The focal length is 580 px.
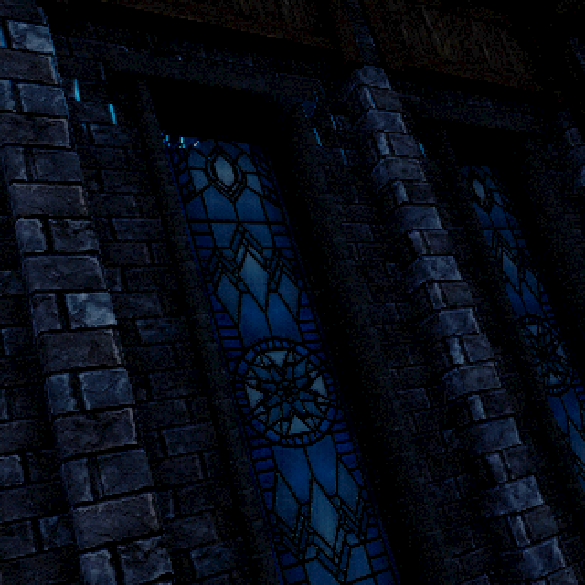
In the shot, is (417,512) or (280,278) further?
(280,278)

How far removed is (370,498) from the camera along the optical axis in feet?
13.9

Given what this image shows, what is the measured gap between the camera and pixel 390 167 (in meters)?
5.31

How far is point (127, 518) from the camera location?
2945 millimetres

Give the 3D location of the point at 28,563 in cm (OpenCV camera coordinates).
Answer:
(-139, 142, 287)

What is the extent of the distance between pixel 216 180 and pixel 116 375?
2.22 m

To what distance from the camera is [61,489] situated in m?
3.13

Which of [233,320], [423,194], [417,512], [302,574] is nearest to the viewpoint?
[302,574]

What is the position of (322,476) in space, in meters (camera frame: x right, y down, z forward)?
(0.22, 1.36, 4.15)

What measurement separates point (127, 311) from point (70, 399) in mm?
845

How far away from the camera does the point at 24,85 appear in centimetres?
399

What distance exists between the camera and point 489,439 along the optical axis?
14.3 feet

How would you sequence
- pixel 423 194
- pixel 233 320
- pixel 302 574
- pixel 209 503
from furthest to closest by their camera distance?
pixel 423 194
pixel 233 320
pixel 302 574
pixel 209 503

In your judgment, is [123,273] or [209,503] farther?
[123,273]

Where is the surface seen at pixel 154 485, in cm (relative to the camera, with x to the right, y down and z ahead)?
(-83, 116, 336)

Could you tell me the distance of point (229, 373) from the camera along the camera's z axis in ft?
13.8

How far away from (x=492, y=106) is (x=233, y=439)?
525 centimetres

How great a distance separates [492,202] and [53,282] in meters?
4.90

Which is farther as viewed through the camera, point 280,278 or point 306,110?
point 306,110

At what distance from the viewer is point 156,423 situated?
3.55 meters

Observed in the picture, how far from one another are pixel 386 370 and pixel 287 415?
83 cm

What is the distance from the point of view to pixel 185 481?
3.45m

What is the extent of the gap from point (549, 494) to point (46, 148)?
460 centimetres
